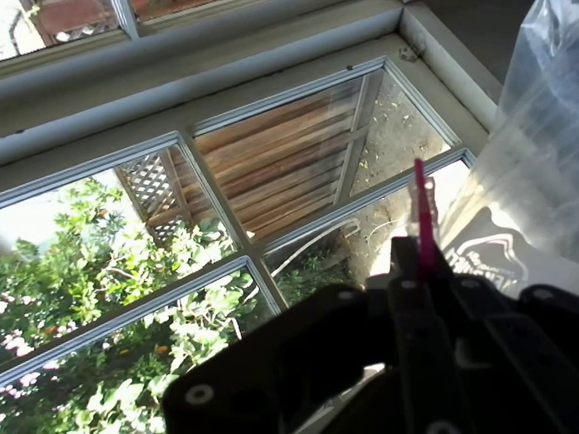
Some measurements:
Looking at this photo, what's the depth of point (75, 88)? Round it.
29 inches
Which is at less depth: point (306, 380) or point (572, 404)?
point (572, 404)
Say whether point (550, 303) sits closer to the lens than point (195, 90) does. (yes/no)
yes
What's the range from the camera to point (315, 406)? Round it.
4 inches
Please tell me the depth of point (450, 181) as seen from the camera. Round it.
31 inches
